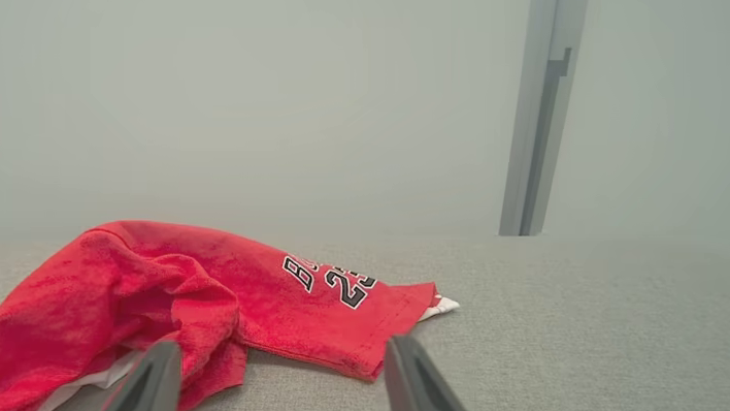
(1) Guess how far point 616,115 is from the lens.
Solution: 79 cm
(2) how far point 513,264 from point 544,158
Solution: 39 cm
(3) Out of point 435,157 and point 610,360, which is closer in?
Solution: point 610,360
